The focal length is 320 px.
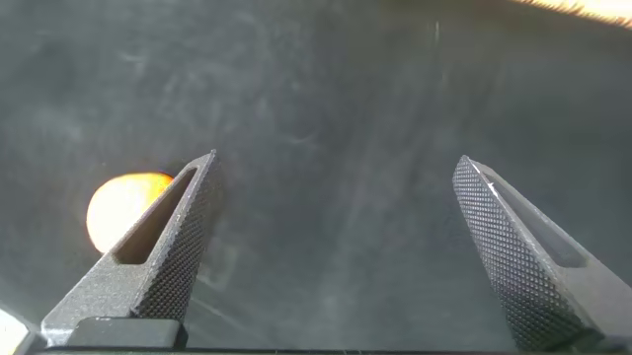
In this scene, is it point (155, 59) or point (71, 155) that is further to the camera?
point (71, 155)

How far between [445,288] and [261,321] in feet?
0.540

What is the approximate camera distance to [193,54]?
0.296m

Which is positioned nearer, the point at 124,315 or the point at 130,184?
the point at 124,315

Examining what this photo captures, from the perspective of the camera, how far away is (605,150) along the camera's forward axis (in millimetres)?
221

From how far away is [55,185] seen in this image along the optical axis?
0.348 m

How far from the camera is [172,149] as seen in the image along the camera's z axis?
0.307m

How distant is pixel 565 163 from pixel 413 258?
12.8 centimetres

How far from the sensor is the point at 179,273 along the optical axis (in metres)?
0.089

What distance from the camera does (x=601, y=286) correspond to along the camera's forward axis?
0.241 feet

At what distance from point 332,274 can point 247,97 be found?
17.2 centimetres

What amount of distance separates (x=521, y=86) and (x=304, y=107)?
164 millimetres

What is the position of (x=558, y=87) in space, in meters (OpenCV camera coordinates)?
(0.174, -0.066, 0.225)

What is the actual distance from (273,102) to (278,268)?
0.483 ft

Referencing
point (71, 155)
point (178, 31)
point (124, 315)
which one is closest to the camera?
point (124, 315)

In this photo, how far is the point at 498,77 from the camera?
234mm

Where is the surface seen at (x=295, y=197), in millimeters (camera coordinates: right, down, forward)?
(-16, 15, 279)

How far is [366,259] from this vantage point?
266 millimetres

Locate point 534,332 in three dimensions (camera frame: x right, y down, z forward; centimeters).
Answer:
(5.6, 3.8, 8.0)

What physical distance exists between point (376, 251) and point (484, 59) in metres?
0.168

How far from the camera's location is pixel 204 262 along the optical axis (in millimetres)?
307

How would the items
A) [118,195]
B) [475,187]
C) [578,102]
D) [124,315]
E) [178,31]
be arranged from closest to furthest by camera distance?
[124,315] < [475,187] < [578,102] < [118,195] < [178,31]

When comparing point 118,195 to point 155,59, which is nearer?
point 118,195
